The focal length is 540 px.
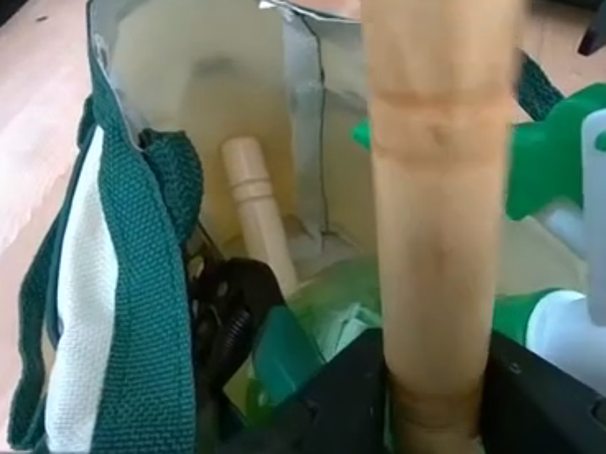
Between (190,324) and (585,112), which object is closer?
(585,112)

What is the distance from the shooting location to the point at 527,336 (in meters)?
0.096

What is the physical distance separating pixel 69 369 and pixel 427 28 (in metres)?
0.102

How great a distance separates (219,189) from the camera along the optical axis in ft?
0.710

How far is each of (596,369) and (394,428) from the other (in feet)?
0.124

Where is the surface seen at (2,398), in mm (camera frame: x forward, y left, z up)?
(236, 124, -72)

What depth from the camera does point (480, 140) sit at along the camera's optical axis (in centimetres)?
6.5

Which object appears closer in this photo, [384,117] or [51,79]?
[384,117]

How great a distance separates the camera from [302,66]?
0.162 metres

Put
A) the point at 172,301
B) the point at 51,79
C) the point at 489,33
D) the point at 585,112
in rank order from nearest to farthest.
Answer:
the point at 489,33 → the point at 585,112 → the point at 172,301 → the point at 51,79

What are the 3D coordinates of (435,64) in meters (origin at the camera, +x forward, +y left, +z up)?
(0.061, -0.015, 0.019)

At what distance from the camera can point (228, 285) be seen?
16.3cm

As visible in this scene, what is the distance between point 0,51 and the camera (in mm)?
357

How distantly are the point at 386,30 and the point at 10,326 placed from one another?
0.810ft

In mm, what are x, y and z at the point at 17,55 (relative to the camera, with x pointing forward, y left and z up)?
(355, 170, 103)

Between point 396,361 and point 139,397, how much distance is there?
5.6 centimetres

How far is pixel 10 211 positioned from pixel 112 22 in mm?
175

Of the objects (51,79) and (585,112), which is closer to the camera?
(585,112)

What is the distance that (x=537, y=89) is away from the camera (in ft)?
0.512

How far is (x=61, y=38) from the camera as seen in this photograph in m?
0.363

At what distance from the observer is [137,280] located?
0.126 metres

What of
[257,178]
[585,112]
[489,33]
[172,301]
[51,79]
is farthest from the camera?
[51,79]

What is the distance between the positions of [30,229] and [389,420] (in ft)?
0.798
